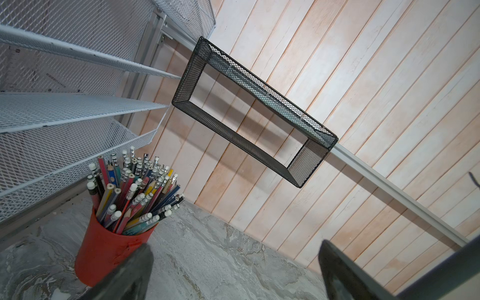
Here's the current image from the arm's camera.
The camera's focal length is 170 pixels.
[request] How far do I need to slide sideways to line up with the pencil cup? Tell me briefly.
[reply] Best guess: 17.5 cm left.
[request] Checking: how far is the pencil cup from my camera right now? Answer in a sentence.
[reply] It's about 22.7 cm away.
